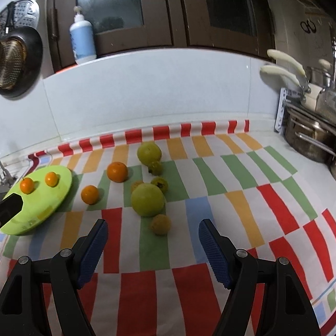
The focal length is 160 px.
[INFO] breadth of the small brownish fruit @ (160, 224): 3 centimetres
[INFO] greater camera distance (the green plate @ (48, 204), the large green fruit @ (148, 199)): The green plate
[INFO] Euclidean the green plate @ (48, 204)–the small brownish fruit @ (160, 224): 23 centimetres
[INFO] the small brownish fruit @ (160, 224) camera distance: 20 centimetres
